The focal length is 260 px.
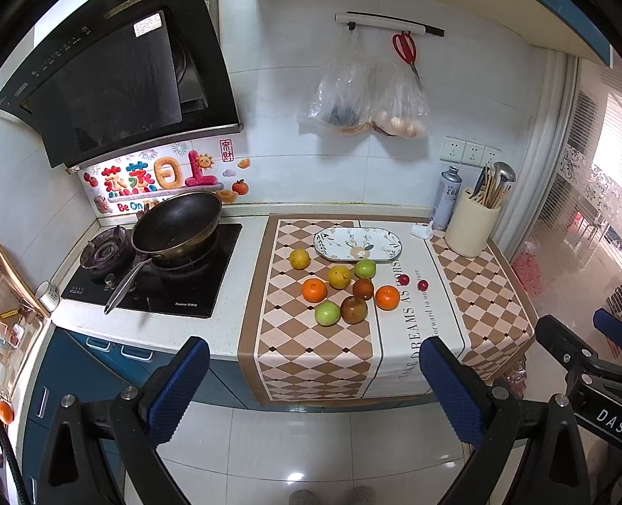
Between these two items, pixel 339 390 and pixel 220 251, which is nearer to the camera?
pixel 339 390

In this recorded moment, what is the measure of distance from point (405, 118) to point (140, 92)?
0.700 m

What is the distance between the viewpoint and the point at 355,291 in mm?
636

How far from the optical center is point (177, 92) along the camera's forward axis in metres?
0.449

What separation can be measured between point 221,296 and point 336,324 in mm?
319

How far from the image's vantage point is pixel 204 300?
64.4cm

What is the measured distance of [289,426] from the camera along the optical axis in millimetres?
1010

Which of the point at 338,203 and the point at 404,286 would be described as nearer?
the point at 404,286

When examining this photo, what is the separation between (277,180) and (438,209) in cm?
58.9

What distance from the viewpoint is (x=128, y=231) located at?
86.4 centimetres

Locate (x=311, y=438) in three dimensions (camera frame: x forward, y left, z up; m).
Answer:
(0.966, 0.001, -0.871)

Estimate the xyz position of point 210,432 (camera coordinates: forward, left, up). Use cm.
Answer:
(95.7, 50.0, -87.7)

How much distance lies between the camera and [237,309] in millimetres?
631

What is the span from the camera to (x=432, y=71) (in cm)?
57.2

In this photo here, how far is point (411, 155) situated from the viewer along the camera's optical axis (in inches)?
31.03

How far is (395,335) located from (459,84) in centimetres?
79.2

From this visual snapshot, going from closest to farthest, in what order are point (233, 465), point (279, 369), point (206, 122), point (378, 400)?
point (279, 369), point (206, 122), point (378, 400), point (233, 465)

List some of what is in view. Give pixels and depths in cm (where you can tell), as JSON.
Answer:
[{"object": "empty patterned oval plate", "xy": [357, 243], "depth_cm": 81.3}, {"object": "range hood", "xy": [115, 79]}, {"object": "checkered cloth", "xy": [311, 355], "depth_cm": 53.5}, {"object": "black pan", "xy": [177, 229], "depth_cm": 77.7}, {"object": "utensil holder", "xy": [471, 229], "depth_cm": 70.6}, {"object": "spray can", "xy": [446, 196], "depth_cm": 79.0}]
